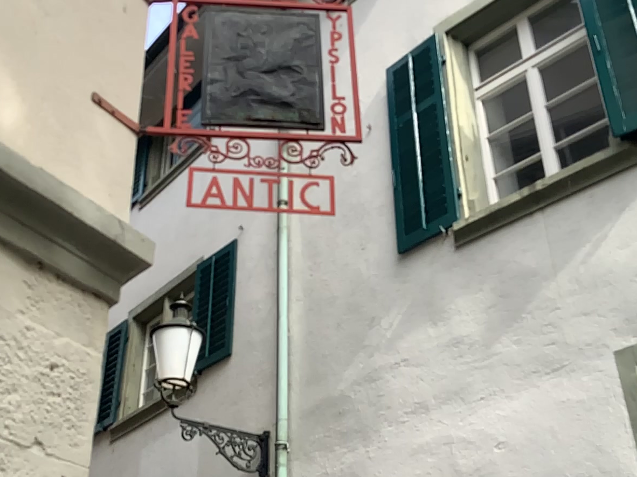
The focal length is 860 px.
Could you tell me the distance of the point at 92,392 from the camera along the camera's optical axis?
2171 millimetres

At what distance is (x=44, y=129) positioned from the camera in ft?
7.38

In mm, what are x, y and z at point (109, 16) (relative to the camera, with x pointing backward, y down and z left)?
(-2680, -704, 665)

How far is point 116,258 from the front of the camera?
2324mm

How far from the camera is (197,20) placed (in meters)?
2.87

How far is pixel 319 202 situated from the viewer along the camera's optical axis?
2.62 metres

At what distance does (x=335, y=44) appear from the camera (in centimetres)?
284

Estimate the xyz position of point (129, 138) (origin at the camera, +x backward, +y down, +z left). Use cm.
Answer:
(-259, -31, 58)

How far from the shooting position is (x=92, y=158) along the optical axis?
2403 millimetres

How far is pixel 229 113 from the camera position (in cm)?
269

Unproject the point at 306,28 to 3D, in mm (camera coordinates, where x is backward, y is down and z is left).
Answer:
(-2860, -705, 39)

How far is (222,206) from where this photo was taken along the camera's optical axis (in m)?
2.55
